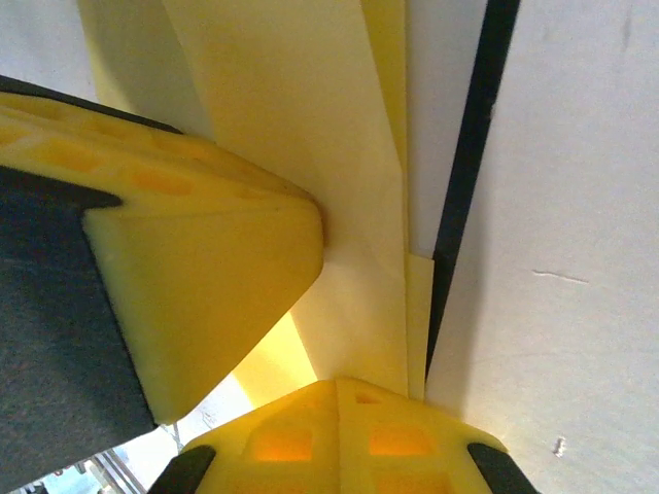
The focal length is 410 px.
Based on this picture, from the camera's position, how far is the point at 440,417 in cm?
7.1

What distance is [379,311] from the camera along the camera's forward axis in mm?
77

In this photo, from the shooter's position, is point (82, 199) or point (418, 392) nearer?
point (82, 199)

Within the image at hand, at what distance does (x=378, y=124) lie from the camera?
6.3cm

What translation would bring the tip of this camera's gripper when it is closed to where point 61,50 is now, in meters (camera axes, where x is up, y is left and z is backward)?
(0.096, 0.084, -0.030)

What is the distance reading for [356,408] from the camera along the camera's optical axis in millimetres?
75

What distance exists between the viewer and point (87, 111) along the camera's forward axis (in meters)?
0.081

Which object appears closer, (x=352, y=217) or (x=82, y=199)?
(x=82, y=199)

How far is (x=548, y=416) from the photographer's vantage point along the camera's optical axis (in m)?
0.063

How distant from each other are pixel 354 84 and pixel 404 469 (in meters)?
0.058

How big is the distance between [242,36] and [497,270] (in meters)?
0.060

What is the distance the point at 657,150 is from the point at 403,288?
4.0 cm

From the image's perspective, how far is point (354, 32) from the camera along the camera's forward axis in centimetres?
6.0

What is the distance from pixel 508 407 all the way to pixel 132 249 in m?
0.062

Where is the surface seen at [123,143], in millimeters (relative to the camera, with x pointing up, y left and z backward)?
(19, 37, -72)

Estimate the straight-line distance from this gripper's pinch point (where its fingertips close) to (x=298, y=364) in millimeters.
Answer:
13

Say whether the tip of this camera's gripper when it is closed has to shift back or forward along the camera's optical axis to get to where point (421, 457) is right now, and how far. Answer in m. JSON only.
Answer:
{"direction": "back", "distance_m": 0.033}

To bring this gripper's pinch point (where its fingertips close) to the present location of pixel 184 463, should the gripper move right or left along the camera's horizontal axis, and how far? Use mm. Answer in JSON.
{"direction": "left", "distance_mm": 23}

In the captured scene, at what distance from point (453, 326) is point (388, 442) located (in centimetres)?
2.3

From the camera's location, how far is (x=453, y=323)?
68mm

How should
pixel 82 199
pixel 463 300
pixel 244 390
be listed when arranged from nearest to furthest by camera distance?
pixel 82 199 < pixel 463 300 < pixel 244 390

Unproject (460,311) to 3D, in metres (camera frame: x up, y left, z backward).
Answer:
(-0.010, -0.022, -0.066)

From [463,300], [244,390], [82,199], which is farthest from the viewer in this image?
[244,390]

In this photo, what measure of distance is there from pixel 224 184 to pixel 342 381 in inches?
1.88

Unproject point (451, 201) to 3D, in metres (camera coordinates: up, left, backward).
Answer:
(0.007, -0.018, -0.061)

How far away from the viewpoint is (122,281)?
48 millimetres
